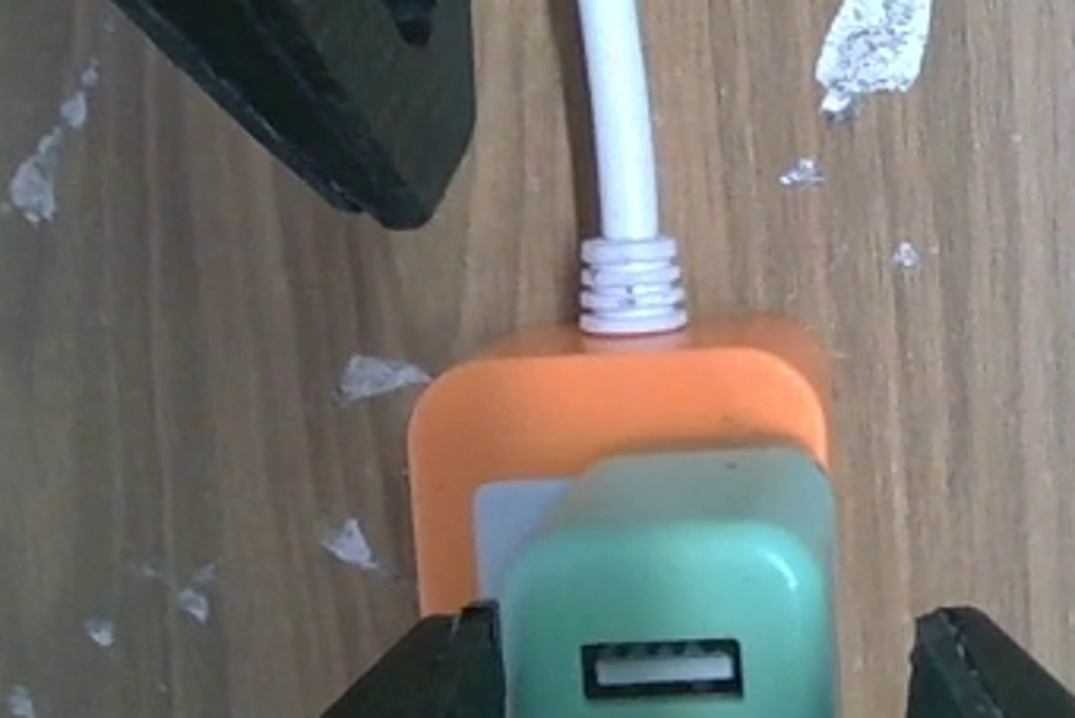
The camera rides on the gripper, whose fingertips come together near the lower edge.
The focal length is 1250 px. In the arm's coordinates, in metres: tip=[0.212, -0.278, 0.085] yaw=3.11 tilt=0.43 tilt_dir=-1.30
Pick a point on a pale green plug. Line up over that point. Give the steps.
Pale green plug: pixel (668, 602)
Going straight down, the gripper lands at: (703, 688)
Error right in the picture: about -0.002 m
Error up in the picture: about 0.007 m
Picture right, in the arm's axes = (cos(yaw), sin(yaw)) = (cos(3.11), sin(3.11)) = (-1.000, 0.032)
Picture up, in the arm's axes = (-sin(yaw), cos(yaw)) = (-0.032, -1.000)
Move = error right * picture right + error up * picture up = -0.002 * (-1.000, 0.032) + 0.007 * (-0.032, -1.000) = (0.002, -0.007) m
New position = tip + move = (0.212, -0.278) + (0.002, -0.007) = (0.214, -0.285) m
Length of the move = sqrt(0.002^2 + (-0.007)^2) = 0.007 m
Already lined up (within 0.02 m)? 0.007 < 0.02, so yes
